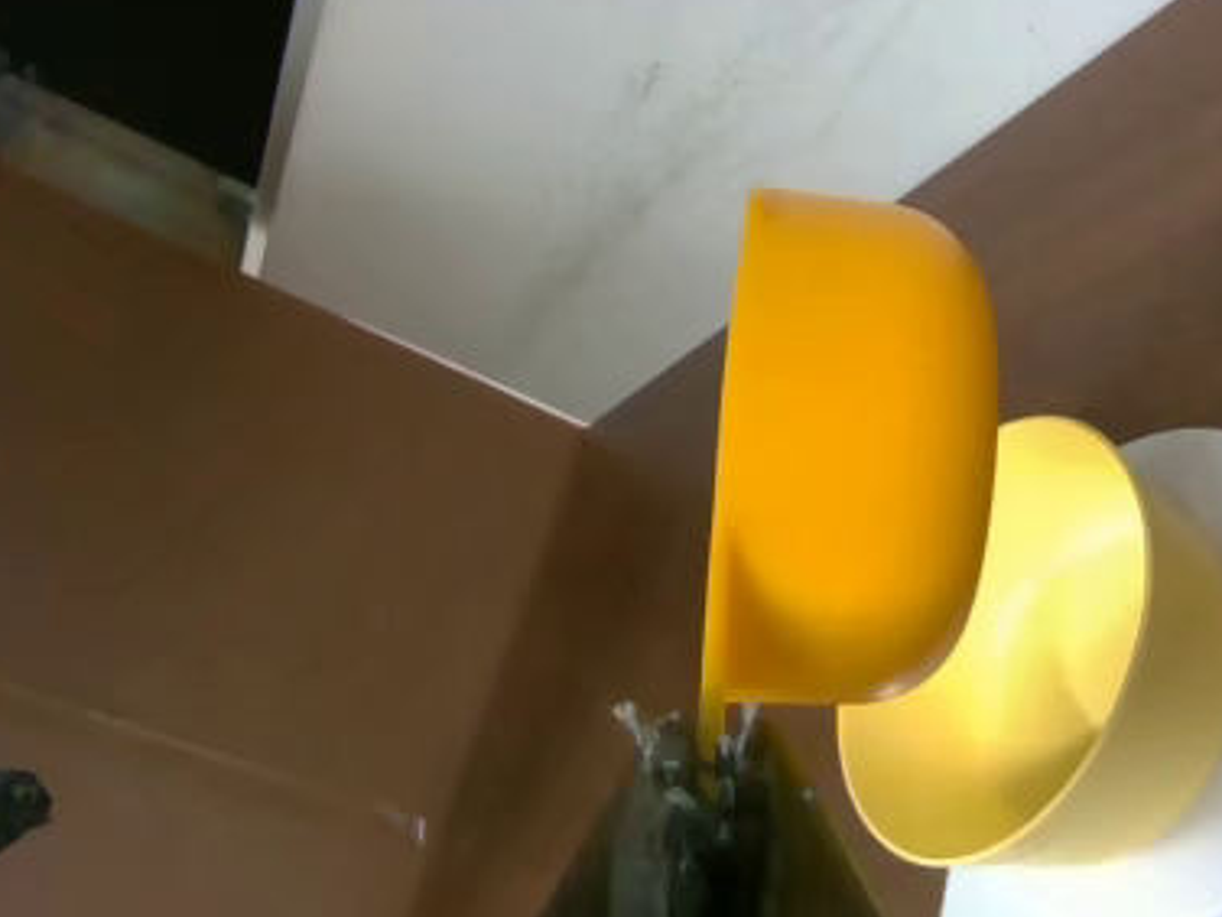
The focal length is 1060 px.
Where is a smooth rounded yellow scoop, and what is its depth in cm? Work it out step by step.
Location: (856, 447)
Endpoints: (837, 700), (875, 208)
Size in pixels = sqrt((875 - 837)^2 + (700 - 208)^2) = 493 px
Real size: about 4.8 cm
Depth = focal length * real size / size in pixels = 1060 * 4.8 / 493 = 10.3 cm
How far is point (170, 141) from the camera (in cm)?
104.2
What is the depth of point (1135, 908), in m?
0.25
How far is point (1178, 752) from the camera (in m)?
0.23
